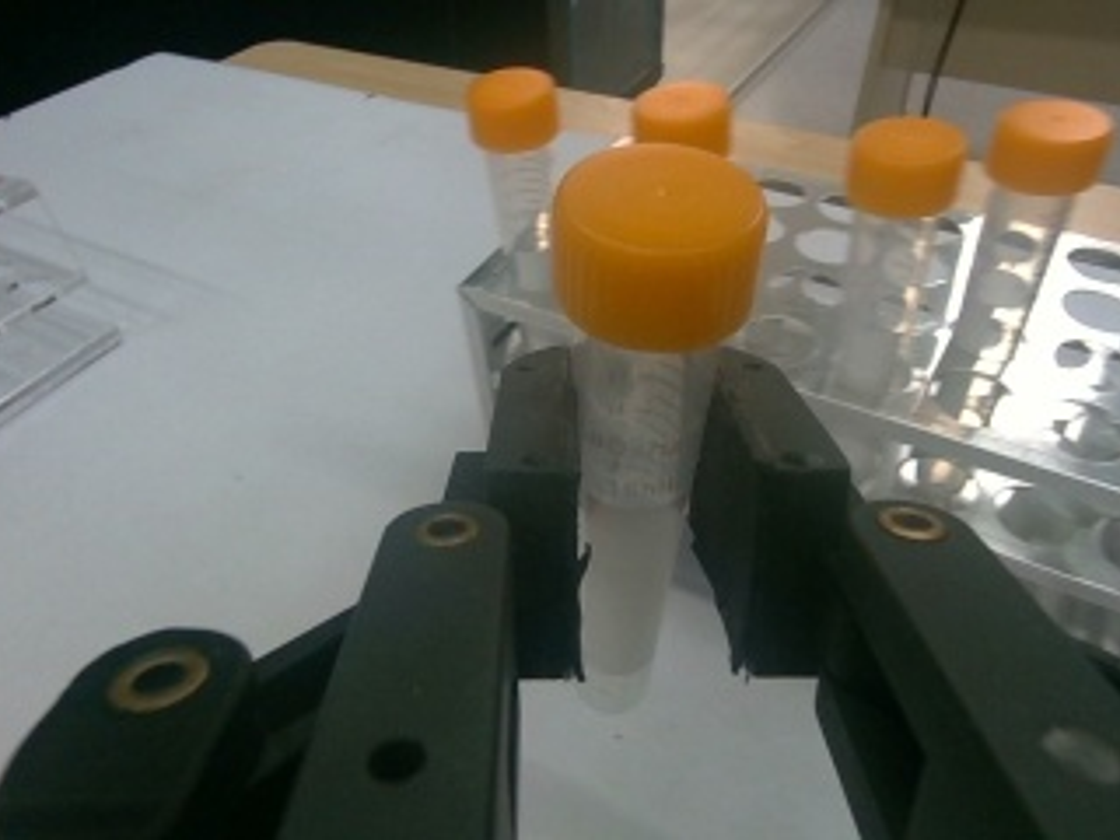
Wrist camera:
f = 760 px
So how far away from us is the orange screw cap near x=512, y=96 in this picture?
About 16.8 centimetres.
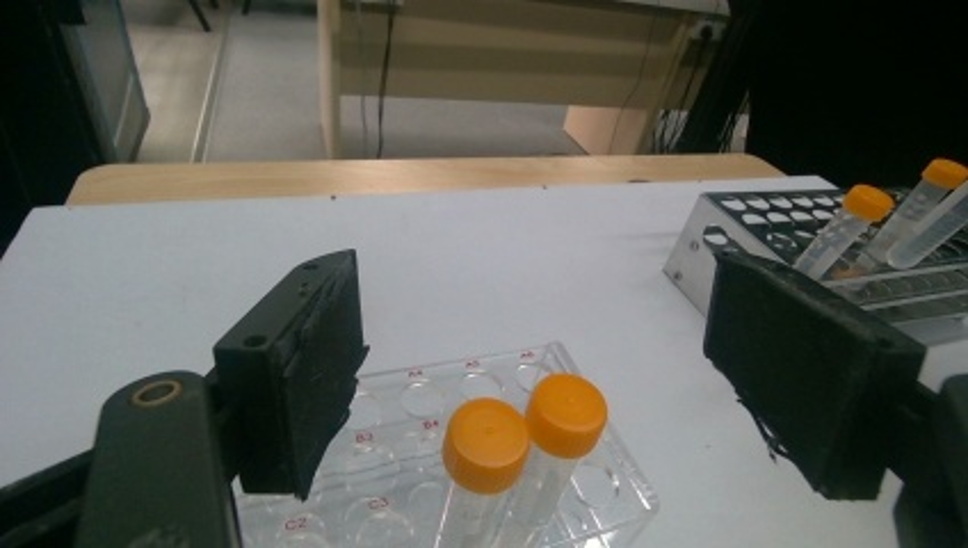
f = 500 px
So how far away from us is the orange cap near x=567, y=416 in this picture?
About 12.7 centimetres.
